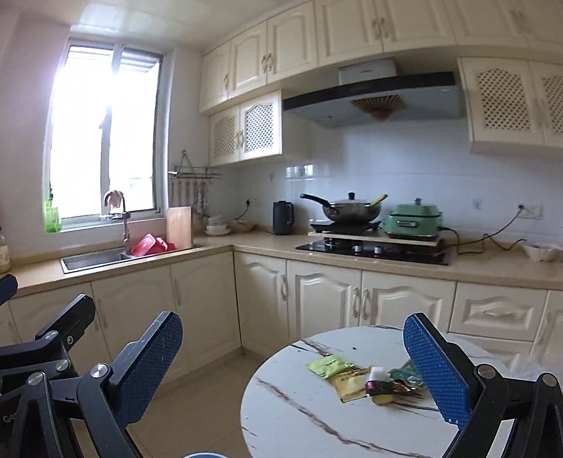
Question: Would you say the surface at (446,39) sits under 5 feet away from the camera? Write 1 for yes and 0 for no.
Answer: 1

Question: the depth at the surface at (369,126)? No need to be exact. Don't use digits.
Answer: five feet

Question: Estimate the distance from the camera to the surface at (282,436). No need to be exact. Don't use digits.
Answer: one foot

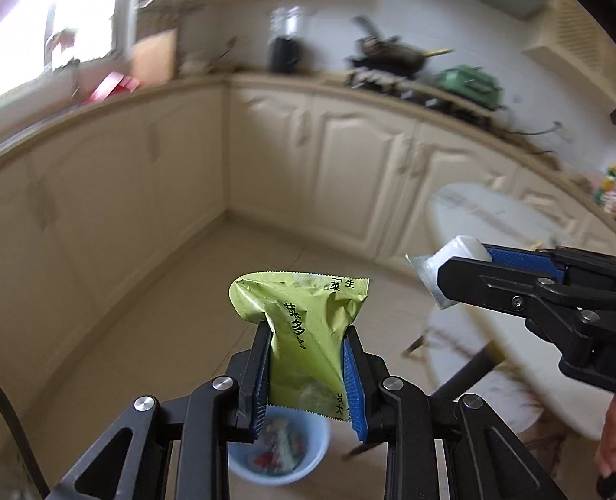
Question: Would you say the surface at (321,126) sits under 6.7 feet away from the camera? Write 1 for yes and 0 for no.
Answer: 1

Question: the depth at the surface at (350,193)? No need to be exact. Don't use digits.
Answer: four feet

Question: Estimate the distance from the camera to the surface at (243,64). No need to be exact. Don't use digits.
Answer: five feet

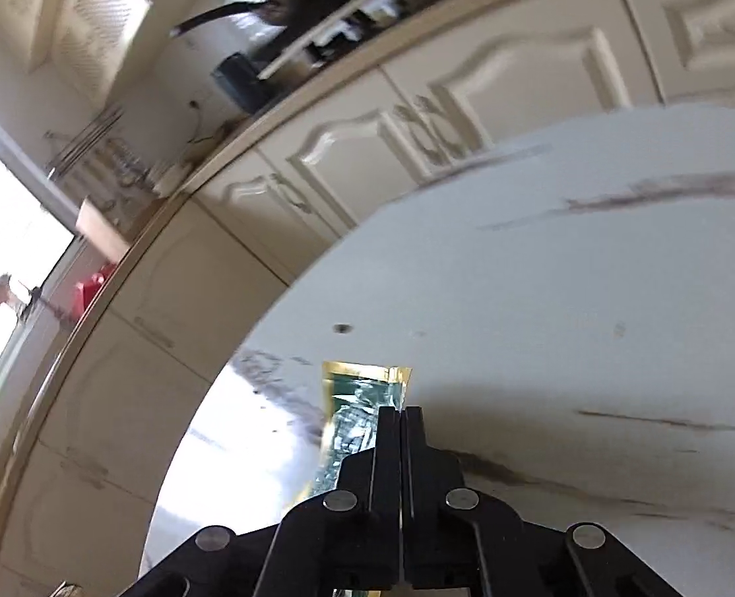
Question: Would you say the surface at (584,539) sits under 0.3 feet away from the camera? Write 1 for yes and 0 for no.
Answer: 1

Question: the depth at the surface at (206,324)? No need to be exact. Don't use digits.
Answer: four feet

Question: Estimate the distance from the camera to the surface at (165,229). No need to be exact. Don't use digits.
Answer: four feet

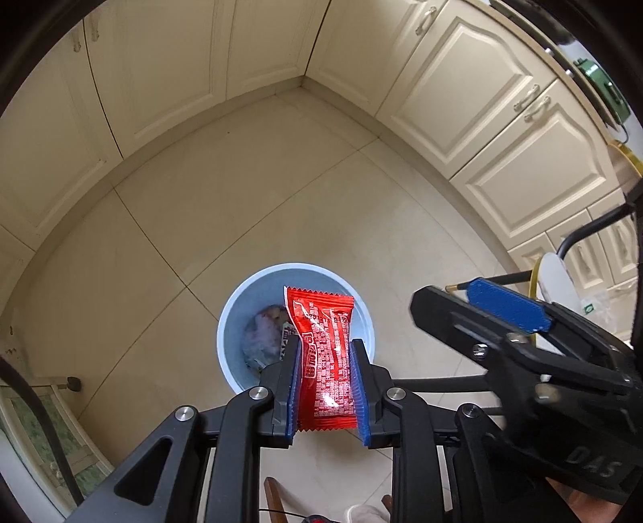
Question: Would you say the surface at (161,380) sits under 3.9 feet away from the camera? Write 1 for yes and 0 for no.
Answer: 1

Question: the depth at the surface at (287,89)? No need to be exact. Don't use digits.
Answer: three feet

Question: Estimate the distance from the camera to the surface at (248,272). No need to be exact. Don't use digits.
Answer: two feet

